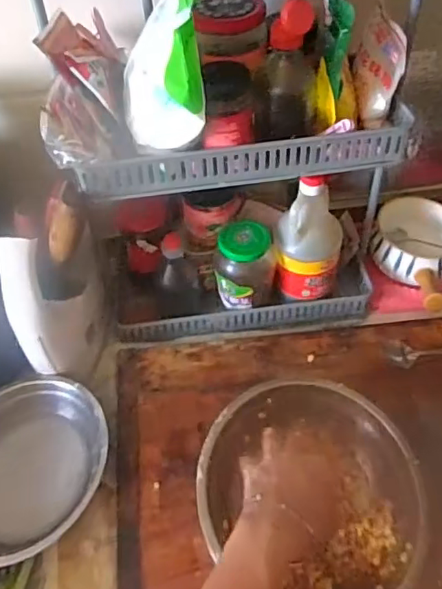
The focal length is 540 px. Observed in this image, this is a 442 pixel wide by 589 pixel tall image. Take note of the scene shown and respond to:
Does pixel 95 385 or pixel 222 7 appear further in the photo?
pixel 95 385

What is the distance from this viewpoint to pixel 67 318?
65.8cm

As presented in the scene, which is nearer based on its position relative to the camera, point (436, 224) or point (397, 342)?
point (397, 342)

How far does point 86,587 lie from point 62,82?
1.623 ft

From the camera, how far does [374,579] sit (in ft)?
1.808

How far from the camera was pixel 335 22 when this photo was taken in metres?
0.467

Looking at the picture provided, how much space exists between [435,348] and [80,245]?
0.456m

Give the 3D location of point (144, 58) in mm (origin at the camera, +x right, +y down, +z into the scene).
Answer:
(-71, -216, 462)

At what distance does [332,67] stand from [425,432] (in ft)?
1.372

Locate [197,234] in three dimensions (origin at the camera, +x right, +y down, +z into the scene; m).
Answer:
(-0.031, -0.084, 0.723)

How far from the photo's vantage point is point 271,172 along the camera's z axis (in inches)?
21.14

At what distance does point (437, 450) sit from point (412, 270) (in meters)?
0.241

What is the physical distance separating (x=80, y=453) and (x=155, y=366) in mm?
124

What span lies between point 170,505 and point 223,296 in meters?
0.254

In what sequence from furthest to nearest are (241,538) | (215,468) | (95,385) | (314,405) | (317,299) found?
(317,299) → (95,385) → (314,405) → (215,468) → (241,538)

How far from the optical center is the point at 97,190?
0.517 m

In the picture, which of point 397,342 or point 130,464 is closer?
point 130,464

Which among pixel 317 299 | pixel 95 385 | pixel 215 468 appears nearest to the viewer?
pixel 215 468

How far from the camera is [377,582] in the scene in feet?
1.797

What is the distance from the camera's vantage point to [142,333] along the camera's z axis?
2.460ft

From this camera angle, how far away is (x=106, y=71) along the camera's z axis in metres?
0.486

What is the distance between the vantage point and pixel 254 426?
624 mm

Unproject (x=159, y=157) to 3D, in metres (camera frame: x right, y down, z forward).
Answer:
(-0.060, -0.136, 0.515)
